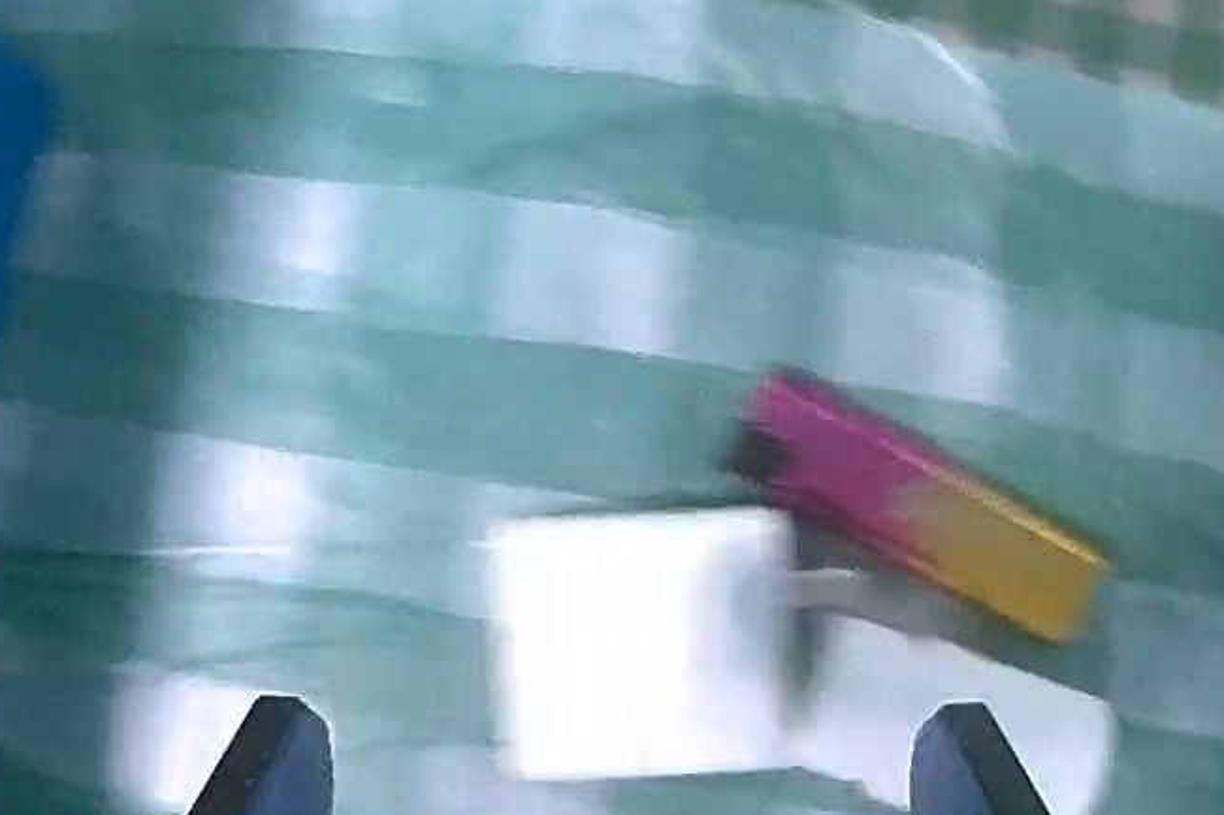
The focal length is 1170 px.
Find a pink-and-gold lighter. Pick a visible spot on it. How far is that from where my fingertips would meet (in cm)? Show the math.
Where the fingertips would meet: pixel (630, 752), depth ≈ 12.9 cm
Pink-and-gold lighter: pixel (829, 460), depth ≈ 22.4 cm
Ahead = object depth - fingertip depth = 22.4 - 12.9 = 9.5 cm
Right of the fingertips ≈ 4.0 cm
Down from the fingertips ≈ -3.1 cm
Distance = sqrt(ahead^2 + right^2 + down^2) = sqrt(9.5^2 + 4.0^2 + (-3.1)^2) = 10.8 cm
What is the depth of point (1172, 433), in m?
0.23
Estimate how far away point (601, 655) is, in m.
0.20
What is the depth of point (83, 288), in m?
0.24
